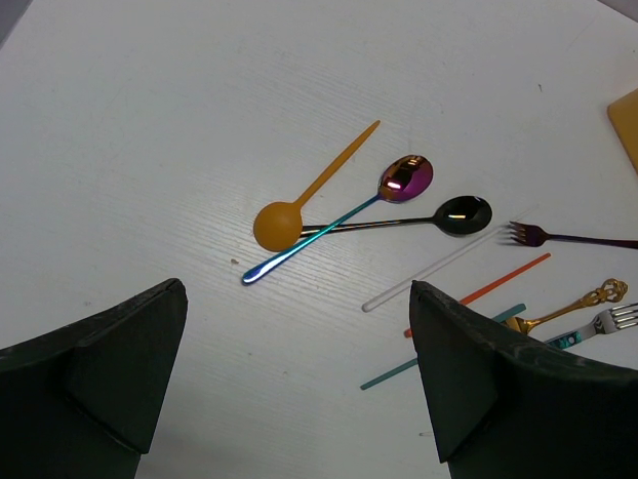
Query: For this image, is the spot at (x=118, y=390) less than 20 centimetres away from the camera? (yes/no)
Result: Yes
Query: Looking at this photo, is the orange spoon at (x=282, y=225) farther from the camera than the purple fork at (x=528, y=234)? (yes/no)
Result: No
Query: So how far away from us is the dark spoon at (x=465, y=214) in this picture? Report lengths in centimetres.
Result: 39.2
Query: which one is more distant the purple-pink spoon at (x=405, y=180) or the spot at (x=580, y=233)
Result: spot at (x=580, y=233)
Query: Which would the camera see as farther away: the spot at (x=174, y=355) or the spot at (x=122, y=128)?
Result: spot at (x=122, y=128)
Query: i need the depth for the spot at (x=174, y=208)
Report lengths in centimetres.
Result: 34.6
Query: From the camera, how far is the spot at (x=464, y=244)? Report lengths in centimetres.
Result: 40.8
